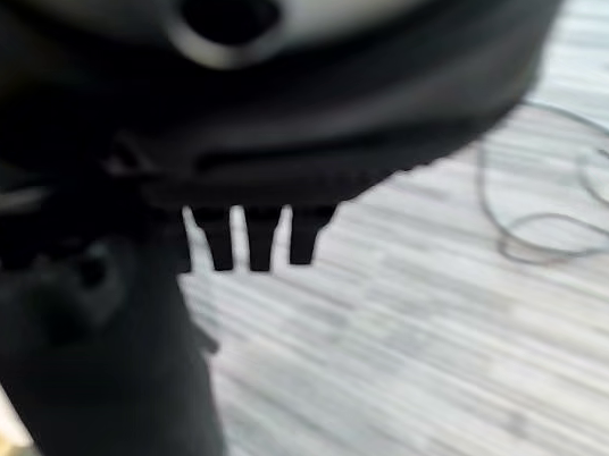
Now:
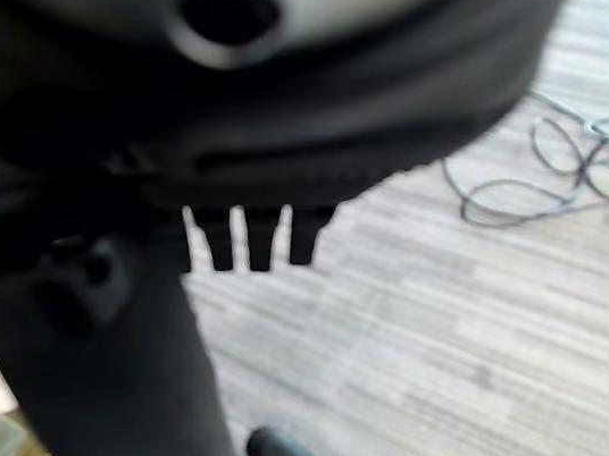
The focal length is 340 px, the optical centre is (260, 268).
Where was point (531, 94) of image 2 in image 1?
[580, 120]
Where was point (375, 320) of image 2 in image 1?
[401, 358]
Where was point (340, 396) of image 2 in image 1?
[361, 435]
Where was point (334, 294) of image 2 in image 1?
[359, 328]
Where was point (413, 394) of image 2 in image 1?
[439, 438]
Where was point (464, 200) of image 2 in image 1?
[503, 233]
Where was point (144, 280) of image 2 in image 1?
on the gripper
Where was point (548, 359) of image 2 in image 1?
[592, 410]
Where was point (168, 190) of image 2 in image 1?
on the gripper
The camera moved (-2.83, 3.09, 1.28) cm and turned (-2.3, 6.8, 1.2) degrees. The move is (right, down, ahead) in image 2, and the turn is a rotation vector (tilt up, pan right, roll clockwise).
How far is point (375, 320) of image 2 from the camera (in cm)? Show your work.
Match in image 1: (401, 358)
Lens distortion: small
Corrected for the turn = (401, 358) rotated by (2.3, -6.8, -1.2) degrees = (356, 338)
Disparity in x = 356 − 375 = -19 px
Pixels from centre = 356 − 260 = 96 px
Depth = (focal length × move right − pixels from centre × move ahead) ÷ disparity = (340 × (-2.83) − 96 × 1.28) ÷ (-19) = (-962.2 − 122.88) ÷ (-19) = -1085.08 ÷ (-19) = 57.1 cm
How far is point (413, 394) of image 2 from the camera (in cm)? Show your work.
Match in image 1: (439, 438)
Lens distortion: small
Corrected for the turn = (439, 438) rotated by (2.3, -6.8, -1.2) degrees = (391, 410)
Disparity in x = 391 − 413 = -22 px
Pixels from centre = 391 − 260 = 131 px
Depth = (focal length × move right − pixels from centre × move ahead) ÷ disparity = (340 × (-2.83) − 131 × 1.28) ÷ (-22) = (-962.2 − 167.68) ÷ (-22) = -1129.88 ÷ (-22) = 51.4 cm
